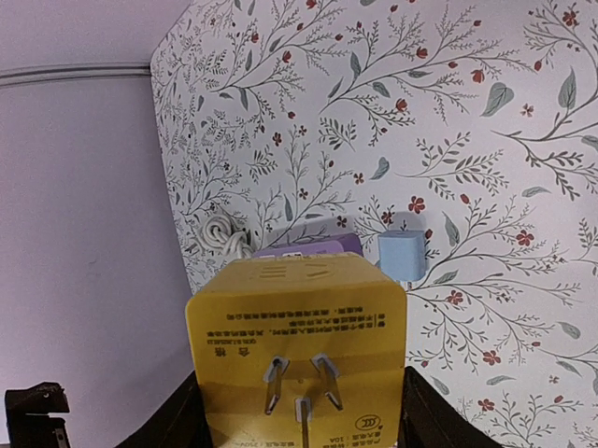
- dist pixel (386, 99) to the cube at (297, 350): 10.4 in
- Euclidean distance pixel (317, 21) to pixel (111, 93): 22.5 in
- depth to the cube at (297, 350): 3.1 in
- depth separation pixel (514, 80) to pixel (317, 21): 4.5 in
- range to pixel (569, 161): 7.0 in
